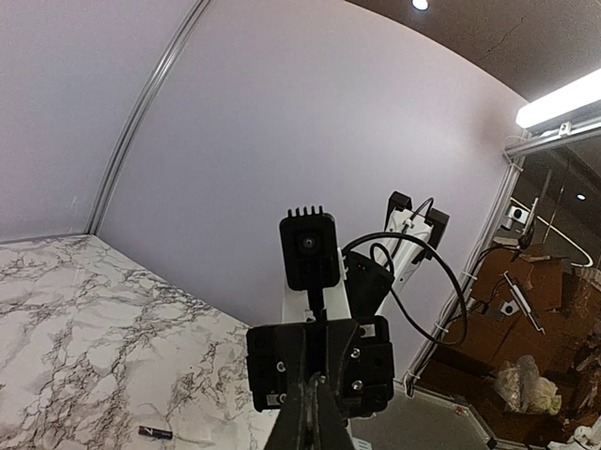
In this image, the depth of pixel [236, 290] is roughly 808 mm.
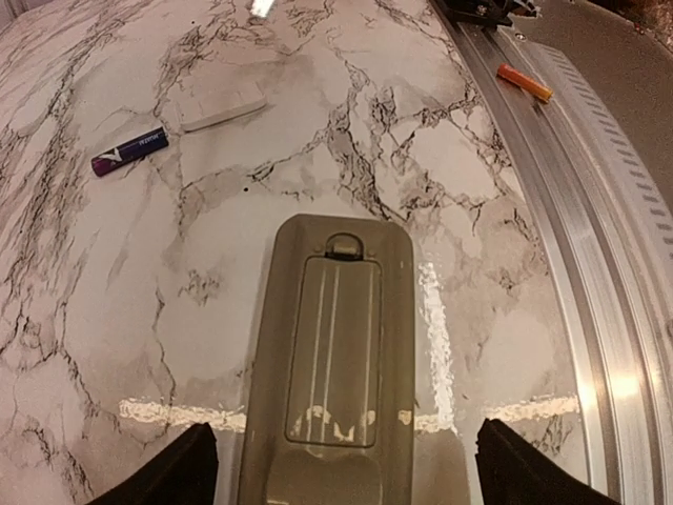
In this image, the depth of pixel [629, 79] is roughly 264 mm.
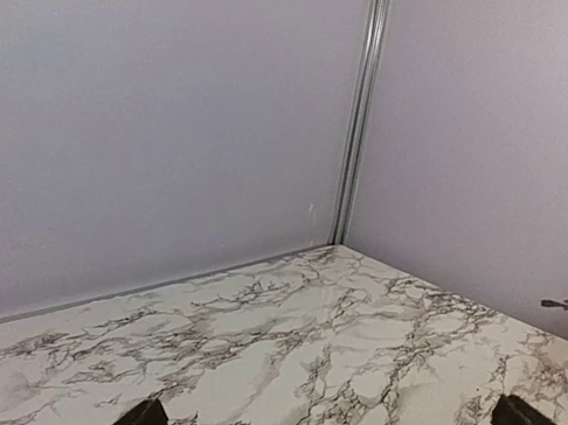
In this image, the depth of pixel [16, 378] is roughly 366 mm.
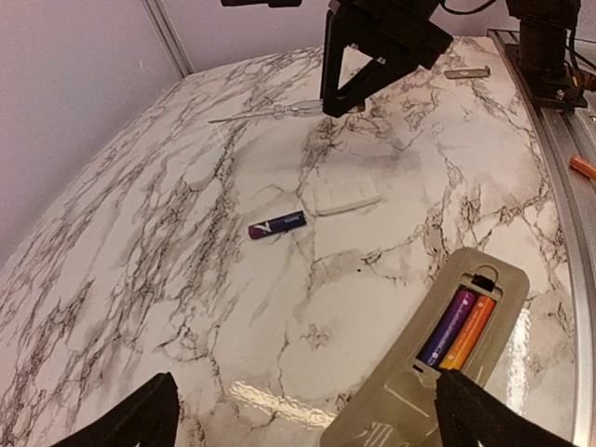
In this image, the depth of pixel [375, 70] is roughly 200 mm.
